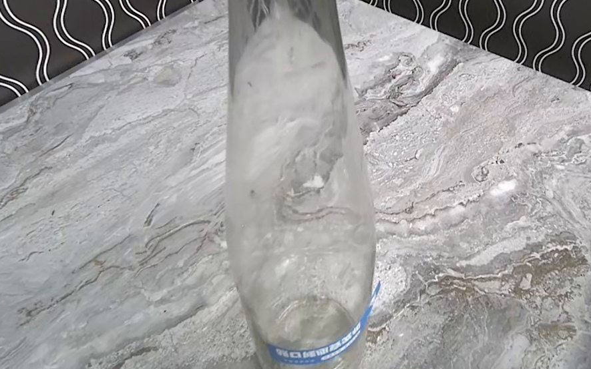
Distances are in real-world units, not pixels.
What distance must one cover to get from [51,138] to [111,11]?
19.9 centimetres

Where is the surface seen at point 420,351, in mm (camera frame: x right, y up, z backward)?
(93, -115, -320)

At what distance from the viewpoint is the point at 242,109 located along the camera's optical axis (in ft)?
0.527

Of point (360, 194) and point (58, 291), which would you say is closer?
point (360, 194)

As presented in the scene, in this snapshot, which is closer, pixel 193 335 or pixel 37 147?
pixel 193 335

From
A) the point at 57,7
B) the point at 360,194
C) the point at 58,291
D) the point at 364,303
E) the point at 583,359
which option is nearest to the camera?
the point at 360,194

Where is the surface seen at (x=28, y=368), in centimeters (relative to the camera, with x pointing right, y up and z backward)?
(-17.1, -11.5, -34.9)

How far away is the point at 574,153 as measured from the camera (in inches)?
16.80

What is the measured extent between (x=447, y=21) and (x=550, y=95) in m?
0.207

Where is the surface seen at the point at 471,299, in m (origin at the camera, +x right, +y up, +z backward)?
(0.143, -0.086, -0.340)

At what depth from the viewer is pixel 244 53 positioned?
0.484 feet

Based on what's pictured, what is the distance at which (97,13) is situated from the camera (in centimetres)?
60.1

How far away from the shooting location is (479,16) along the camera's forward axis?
58.8 cm

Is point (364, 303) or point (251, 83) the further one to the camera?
point (364, 303)

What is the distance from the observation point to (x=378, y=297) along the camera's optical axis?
0.352 metres

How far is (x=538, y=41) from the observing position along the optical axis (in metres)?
0.546

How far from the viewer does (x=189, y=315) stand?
0.360m

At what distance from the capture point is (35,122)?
1.674 feet

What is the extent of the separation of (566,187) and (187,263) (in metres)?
0.355

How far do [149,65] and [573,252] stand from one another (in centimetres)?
49.2

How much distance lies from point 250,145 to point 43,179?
1.167ft

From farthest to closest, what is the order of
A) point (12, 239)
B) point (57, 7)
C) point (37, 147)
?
point (57, 7) → point (37, 147) → point (12, 239)

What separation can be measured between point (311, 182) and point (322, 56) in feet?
0.154
